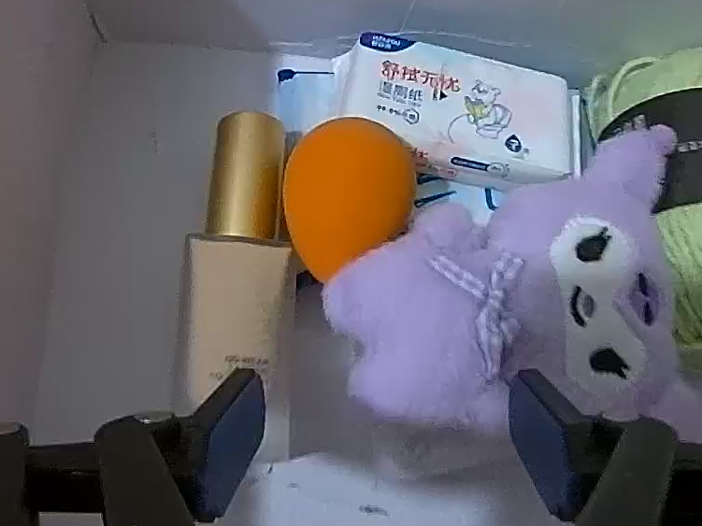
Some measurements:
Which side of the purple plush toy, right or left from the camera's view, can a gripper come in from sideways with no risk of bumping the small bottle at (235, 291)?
right
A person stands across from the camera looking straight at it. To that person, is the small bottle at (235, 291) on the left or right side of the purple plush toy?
right
